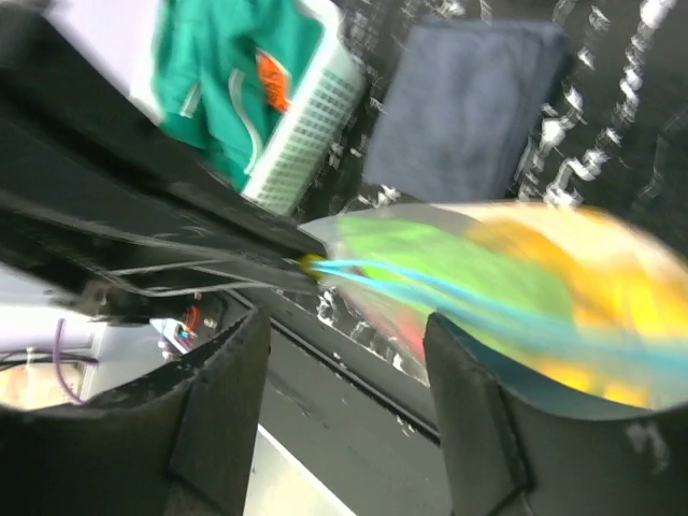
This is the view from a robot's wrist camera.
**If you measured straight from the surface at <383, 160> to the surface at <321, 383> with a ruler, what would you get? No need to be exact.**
Around 0.26 m, point to point.

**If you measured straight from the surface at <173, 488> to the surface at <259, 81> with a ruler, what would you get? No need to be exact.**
Around 0.48 m, point to point.

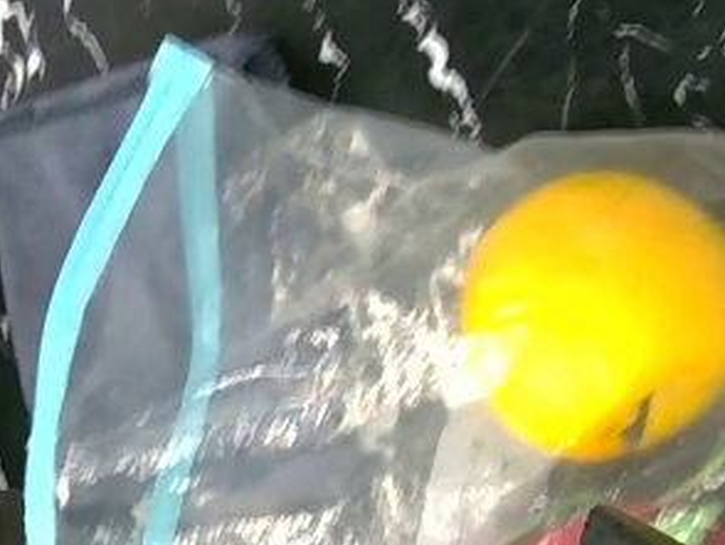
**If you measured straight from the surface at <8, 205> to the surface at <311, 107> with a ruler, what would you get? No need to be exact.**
Around 0.14 m, point to point.

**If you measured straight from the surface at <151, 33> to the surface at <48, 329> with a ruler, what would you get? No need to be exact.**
Around 0.15 m, point to point.

